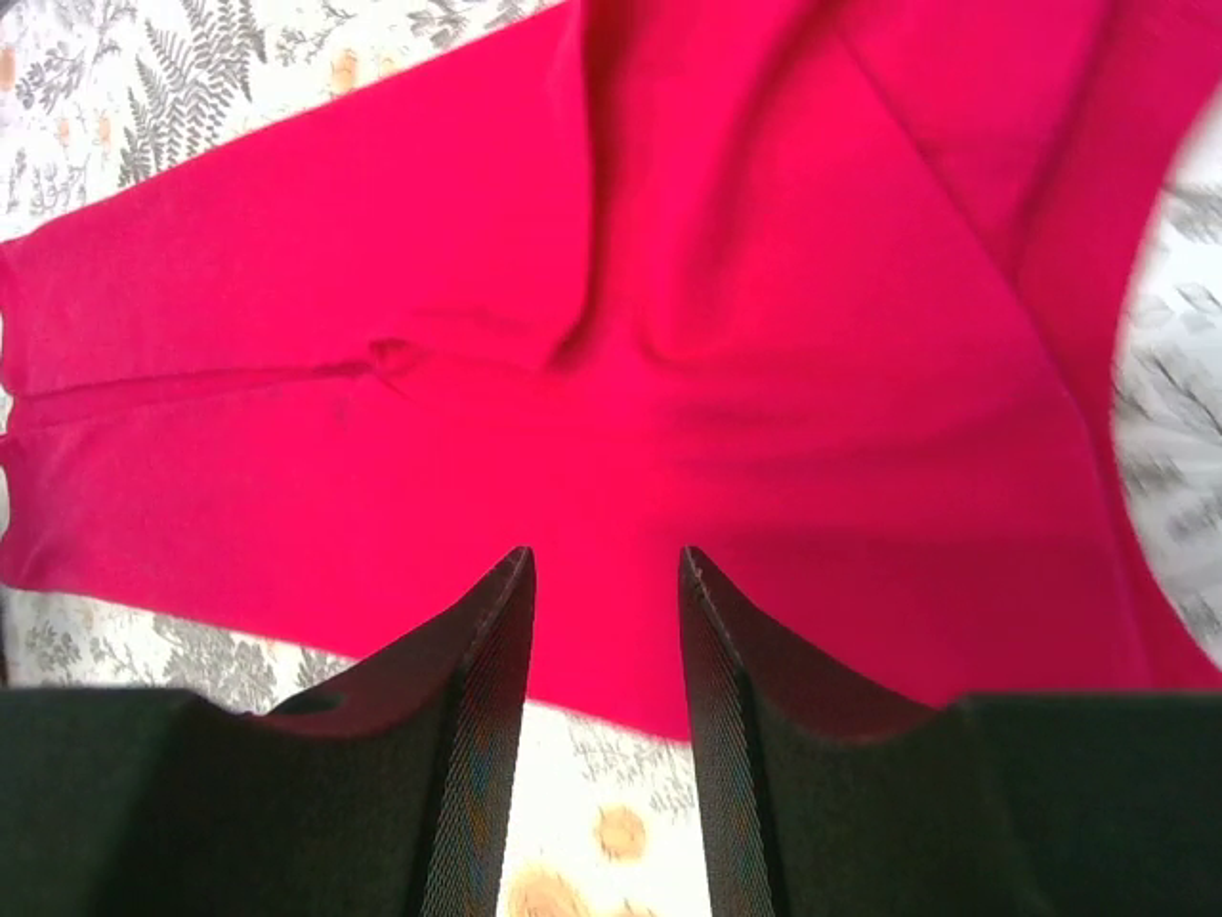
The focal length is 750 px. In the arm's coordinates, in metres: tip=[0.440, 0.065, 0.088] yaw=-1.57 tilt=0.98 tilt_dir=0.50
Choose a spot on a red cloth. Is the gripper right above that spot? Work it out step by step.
Red cloth: at (638, 277)
Going straight down, the gripper lands at: (751, 526)
Offset right in the image ≈ -0.036 m
Offset up in the image ≈ 0.071 m
Image right, in the arm's axes = (cos(yaw), sin(yaw)) = (cos(-1.57), sin(-1.57)) = (0.001, -1.000)
Image up, in the arm's axes = (-sin(yaw), cos(yaw)) = (1.000, 0.001)
Move = offset right * image right + offset up * image up = -0.036 * (0.001, -1.000) + 0.071 * (1.000, 0.001) = (0.071, 0.036) m
Goal = tip + move = (0.440, 0.065) + (0.071, 0.036) = (0.511, 0.101) m
Length of the move = sqrt(0.071^2 + 0.036^2) = 0.080 m
Lined up (within 0.02 m)? 0.080 >= 0.02, so no
